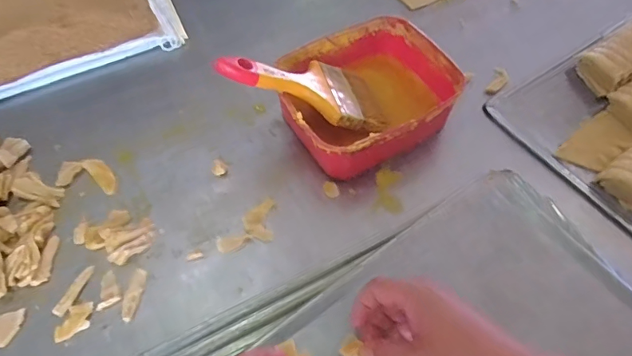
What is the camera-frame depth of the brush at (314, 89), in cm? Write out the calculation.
Edges: (219, 58), (382, 130)
Physical size across the line of sight ≈ 20.3 cm
Size in the image = sqrt((382 - 219)^2 + (130 - 58)^2) = 178 px
Focal length ≈ 460 px
Distance = focal length * physical size / size in the image = 460 * 20.3 / 178 = 52.5 cm
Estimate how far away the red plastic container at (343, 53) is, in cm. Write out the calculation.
Edges: (291, 129), (445, 53)
Physical size across the line of sight ≈ 21.0 cm
Size in the image = sqrt((445 - 291)^2 + (129 - 53)^2) = 172 px
Distance = focal length * physical size / size in the image = 460 * 21.0 / 172 = 56.2 cm
